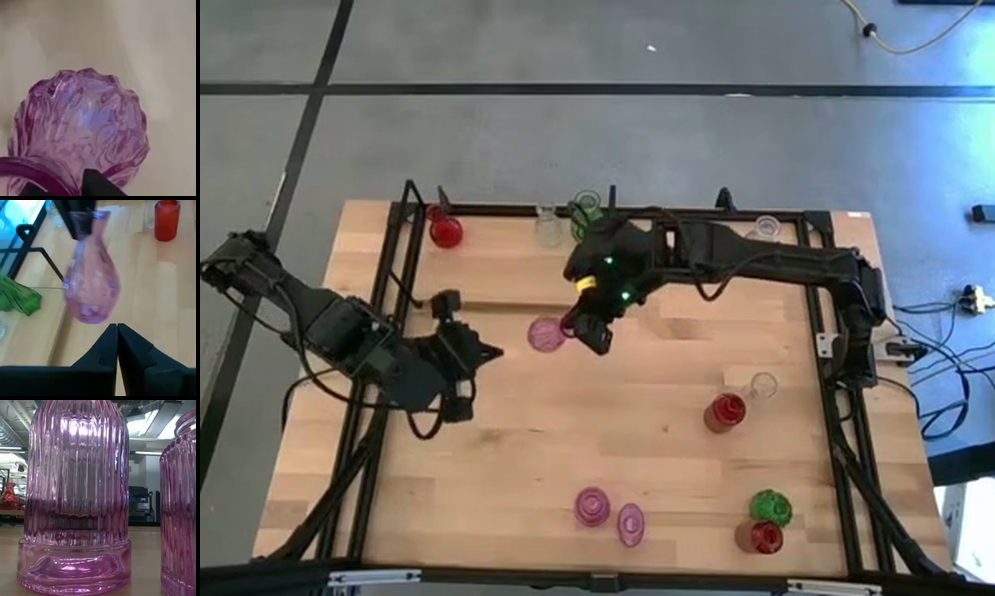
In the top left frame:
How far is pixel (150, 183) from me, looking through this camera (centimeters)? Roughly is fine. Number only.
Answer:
36
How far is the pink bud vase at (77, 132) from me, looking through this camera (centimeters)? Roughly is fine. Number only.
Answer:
12
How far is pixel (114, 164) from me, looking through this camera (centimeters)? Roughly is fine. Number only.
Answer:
13
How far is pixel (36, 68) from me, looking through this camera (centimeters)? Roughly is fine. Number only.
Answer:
44
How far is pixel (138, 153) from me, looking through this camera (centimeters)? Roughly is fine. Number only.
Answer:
14
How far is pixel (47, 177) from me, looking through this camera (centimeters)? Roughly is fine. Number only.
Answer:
9
